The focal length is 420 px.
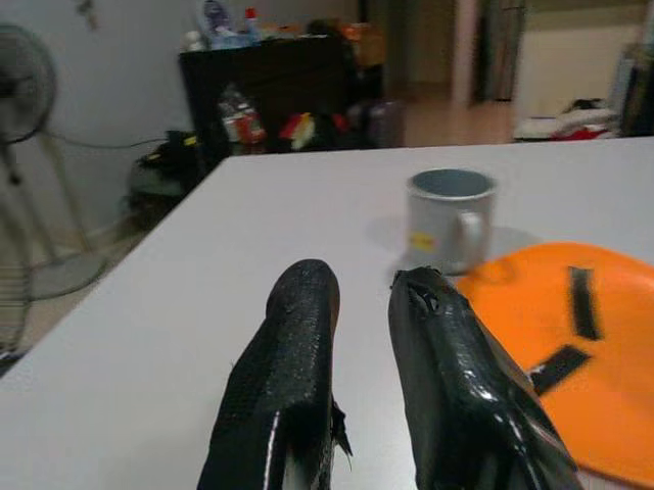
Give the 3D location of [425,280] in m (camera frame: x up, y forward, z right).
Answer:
(-0.007, 0.085, 0.019)

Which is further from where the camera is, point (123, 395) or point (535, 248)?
point (535, 248)

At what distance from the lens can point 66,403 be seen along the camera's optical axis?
30.3 cm

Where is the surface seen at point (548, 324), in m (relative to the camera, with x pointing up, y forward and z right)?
(-0.060, 0.318, 0.165)

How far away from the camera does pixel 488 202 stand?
0.355 meters

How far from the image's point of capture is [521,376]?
0.064 meters

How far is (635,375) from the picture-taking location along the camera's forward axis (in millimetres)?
269

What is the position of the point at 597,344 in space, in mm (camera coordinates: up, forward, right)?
(-70, 294, 187)

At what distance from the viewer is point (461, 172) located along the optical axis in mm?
404

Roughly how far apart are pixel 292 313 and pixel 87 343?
0.363 m

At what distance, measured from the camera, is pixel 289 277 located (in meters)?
0.089

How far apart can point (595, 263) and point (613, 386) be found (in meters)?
0.135

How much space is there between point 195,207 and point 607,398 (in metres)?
0.524

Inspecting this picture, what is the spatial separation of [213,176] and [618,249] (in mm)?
592

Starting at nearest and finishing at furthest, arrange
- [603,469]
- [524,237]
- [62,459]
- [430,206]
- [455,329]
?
1. [455,329]
2. [603,469]
3. [62,459]
4. [430,206]
5. [524,237]

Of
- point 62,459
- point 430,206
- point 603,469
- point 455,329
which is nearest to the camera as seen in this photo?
point 455,329

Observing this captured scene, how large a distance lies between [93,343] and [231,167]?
0.448m

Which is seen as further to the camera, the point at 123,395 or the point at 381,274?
the point at 381,274

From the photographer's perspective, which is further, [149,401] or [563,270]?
[563,270]

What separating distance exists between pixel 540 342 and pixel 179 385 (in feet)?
0.869

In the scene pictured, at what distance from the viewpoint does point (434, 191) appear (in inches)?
16.30

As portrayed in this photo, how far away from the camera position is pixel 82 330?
1.237 feet

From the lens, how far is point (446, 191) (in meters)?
0.413
